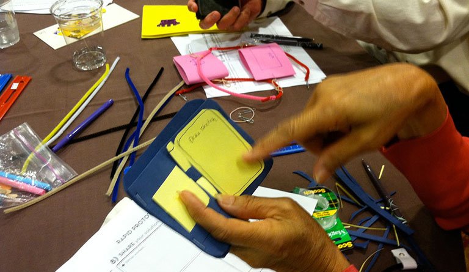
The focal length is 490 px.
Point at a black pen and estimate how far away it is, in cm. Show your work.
Position in the image: (286, 40)
Endpoints: (250, 36), (322, 44)
Size in pixels = √((322 − 250)² + (44 − 36)²) = 72 px
Actual size ≈ 13.3 cm
Distance from the camera = focal length × actual size / size in pixels = 490 × 13.3 / 72 = 90.5 cm
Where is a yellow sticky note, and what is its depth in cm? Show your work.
Position in the image: (218, 152)
Endpoints: (190, 121), (247, 186)
Size in pixels = √((247 − 190)² + (186 − 121)²) = 86 px
Actual size ≈ 9.9 cm
Distance from the camera = focal length × actual size / size in pixels = 490 × 9.9 / 86 = 56.4 cm
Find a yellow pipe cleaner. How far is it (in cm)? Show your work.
Position in the image: (66, 117)
Endpoints: (21, 172), (108, 65)
Size in pixels = √((108 − 21)² + (172 − 65)²) = 138 px
Actual size ≈ 21.2 cm
Distance from the camera = focal length × actual size / size in pixels = 490 × 21.2 / 138 = 75.3 cm
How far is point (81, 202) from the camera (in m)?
0.649
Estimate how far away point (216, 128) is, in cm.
56.6
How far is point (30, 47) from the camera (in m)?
0.877
